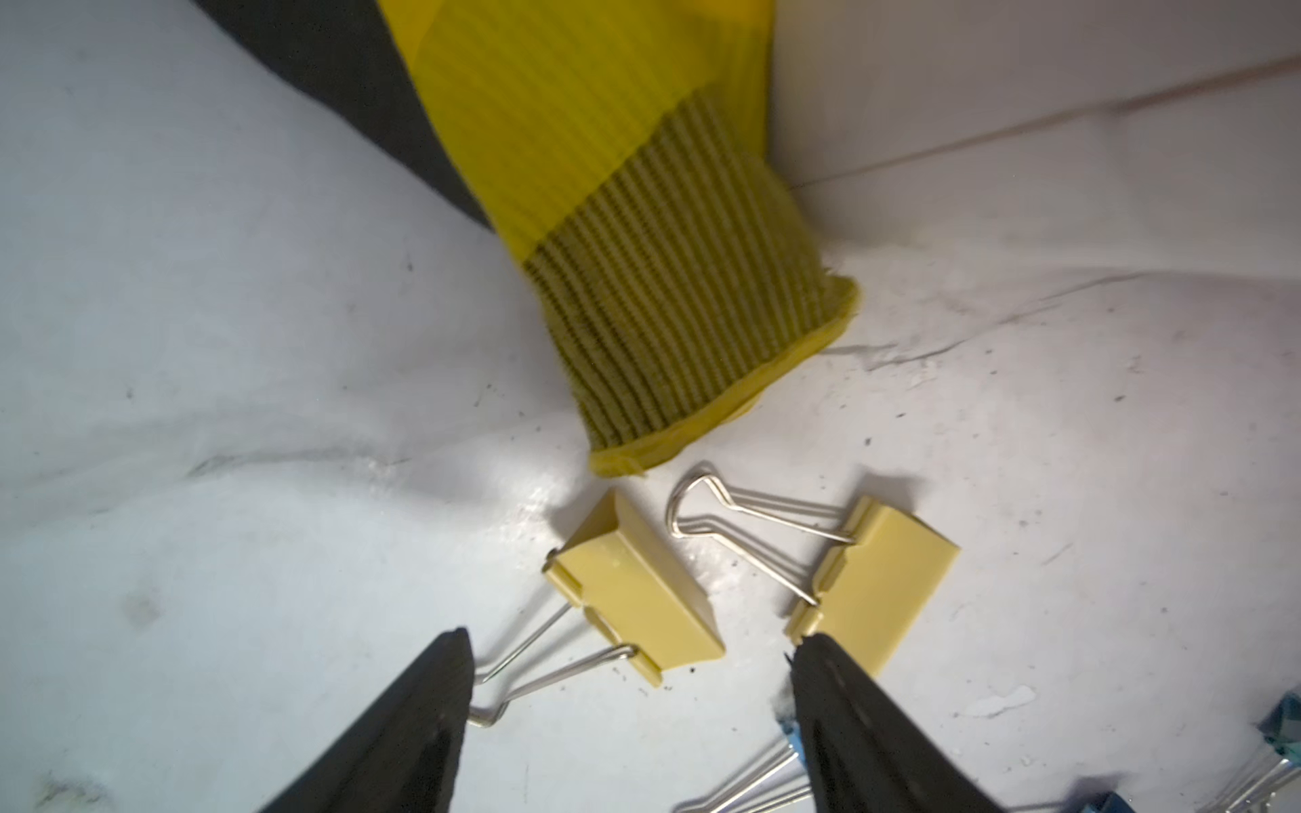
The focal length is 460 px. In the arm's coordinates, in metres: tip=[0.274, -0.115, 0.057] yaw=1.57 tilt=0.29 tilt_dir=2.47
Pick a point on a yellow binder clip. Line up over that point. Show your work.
Yellow binder clip: at (636, 599)
Spot straight below the gripper: (623, 581)
Gap right in the picture ≈ 0.004 m
Gap up in the picture ≈ -0.007 m
Picture right, in the arm's axes = (cos(yaw), sin(yaw)) = (cos(1.57), sin(1.57)) = (0.001, 1.000)
Picture up, in the arm's axes = (-sin(yaw), cos(yaw)) = (-1.000, 0.001)
Move = gap right × picture right + gap up × picture up = 0.004 × (0.001, 1.000) + (-0.007) × (-1.000, 0.001) = (0.007, 0.004) m
Goal = tip + move = (0.274, -0.115) + (0.007, 0.004) = (0.281, -0.111) m
Length of the move = √(0.007² + 0.004²) = 0.008 m
Lined up to begin with (within 0.02 m)? 0.008 < 0.02, so yes
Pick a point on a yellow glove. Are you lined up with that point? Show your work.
Yellow glove: at (633, 210)
Spot straight below the gripper: (623, 581)
Gap right in the picture ≈ 0.000 m
Gap up in the picture ≈ 0.083 m
Picture right, in the arm's axes = (cos(yaw), sin(yaw)) = (cos(1.57), sin(1.57)) = (0.001, 1.000)
Picture up, in the arm's axes = (-sin(yaw), cos(yaw)) = (-1.000, 0.001)
Move = gap right × picture right + gap up × picture up = 0.000 × (0.001, 1.000) + 0.083 × (-1.000, 0.001) = (-0.083, 0.000) m
Goal = tip + move = (0.274, -0.115) + (-0.083, 0.000) = (0.191, -0.115) m
Length of the move = √((-0.083)² + 0.000²) = 0.083 m
Lined up (within 0.02 m)? 0.083 ≥ 0.02, so no
